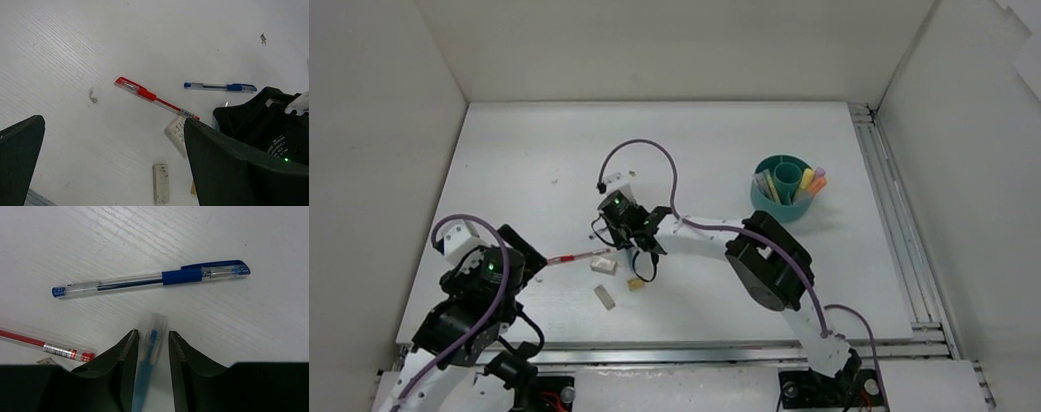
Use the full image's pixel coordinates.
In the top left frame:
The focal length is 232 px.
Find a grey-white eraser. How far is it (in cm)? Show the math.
Pixel: (161, 183)
Opposite edges: (160, 163), (161, 205)
Size in the image = √((161 - 160)² + (205 - 163)²) = 42 px
Real size ≈ 5.6 cm
Distance from the camera = focal length × real size / size in the image = 232 × 5.6 / 42 = 30.9 cm
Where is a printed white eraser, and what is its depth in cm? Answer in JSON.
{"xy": [177, 129], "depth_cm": 34.1}
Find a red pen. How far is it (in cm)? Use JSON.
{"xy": [153, 97], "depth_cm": 34.4}
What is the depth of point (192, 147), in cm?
13.2
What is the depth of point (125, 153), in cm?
32.6
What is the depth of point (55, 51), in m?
0.314
